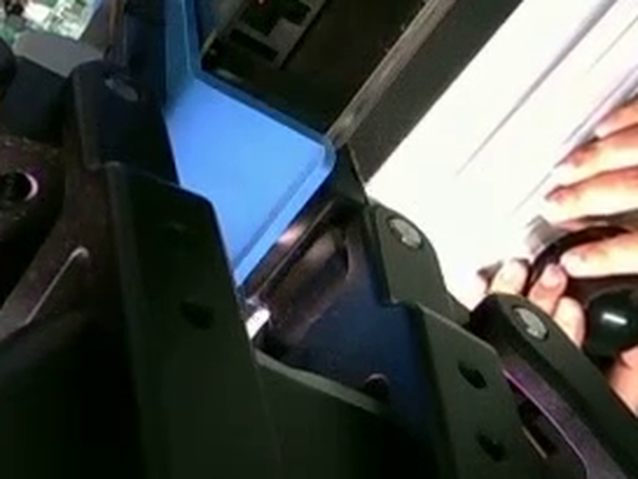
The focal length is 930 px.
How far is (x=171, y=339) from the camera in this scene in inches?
3.12

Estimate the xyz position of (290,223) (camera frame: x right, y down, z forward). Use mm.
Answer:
(-4, -3, 141)

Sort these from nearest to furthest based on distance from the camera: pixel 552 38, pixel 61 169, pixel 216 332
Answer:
pixel 216 332
pixel 61 169
pixel 552 38

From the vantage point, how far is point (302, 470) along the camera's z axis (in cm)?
8.5

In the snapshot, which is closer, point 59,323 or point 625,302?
point 59,323

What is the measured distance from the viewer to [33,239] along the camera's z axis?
0.111 m

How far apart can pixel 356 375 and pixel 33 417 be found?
46 mm

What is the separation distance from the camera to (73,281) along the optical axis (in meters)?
0.092

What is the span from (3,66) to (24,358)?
0.133ft

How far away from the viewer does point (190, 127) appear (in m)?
0.132

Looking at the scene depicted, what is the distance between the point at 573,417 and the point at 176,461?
0.206ft

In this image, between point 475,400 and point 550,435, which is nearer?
point 475,400

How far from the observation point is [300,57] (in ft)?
0.444

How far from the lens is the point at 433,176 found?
480 millimetres

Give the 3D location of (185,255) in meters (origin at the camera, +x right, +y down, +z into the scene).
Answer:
(-0.013, 0.002, 0.089)

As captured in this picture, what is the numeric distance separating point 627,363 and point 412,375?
44.5 centimetres

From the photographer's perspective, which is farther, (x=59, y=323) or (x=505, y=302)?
(x=505, y=302)

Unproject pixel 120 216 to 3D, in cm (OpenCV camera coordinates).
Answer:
(-1.9, -0.2, 8.9)

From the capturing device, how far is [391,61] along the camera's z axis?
138 millimetres

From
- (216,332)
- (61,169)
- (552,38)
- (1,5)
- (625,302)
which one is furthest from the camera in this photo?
(625,302)

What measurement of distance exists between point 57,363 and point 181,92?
0.198 ft

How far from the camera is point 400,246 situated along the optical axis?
0.129 m
